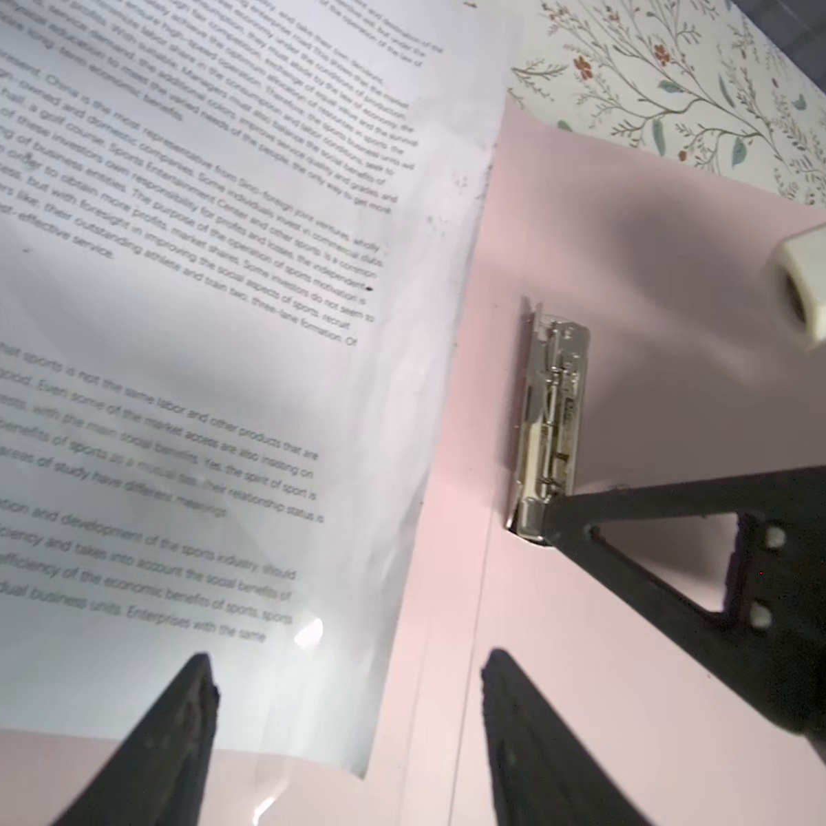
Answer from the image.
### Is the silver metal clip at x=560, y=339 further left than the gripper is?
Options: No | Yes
No

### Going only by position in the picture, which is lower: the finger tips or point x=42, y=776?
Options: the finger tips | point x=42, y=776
point x=42, y=776

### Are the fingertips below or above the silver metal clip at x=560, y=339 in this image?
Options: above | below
below

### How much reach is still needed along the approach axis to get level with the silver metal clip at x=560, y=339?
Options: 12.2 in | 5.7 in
5.7 in

